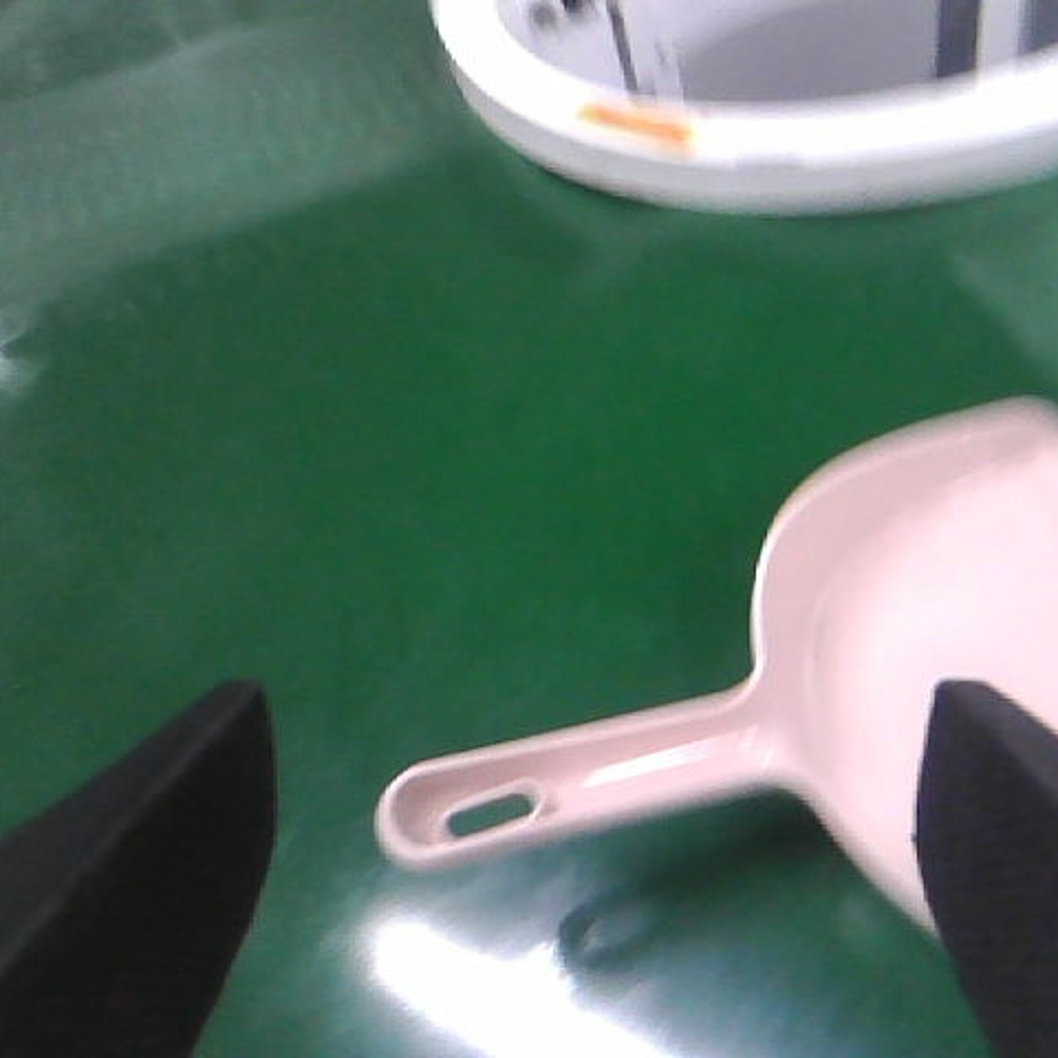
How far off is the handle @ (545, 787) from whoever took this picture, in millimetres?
around 329 mm
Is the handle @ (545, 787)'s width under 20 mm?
no
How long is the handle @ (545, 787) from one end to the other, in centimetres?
around 12.2 cm
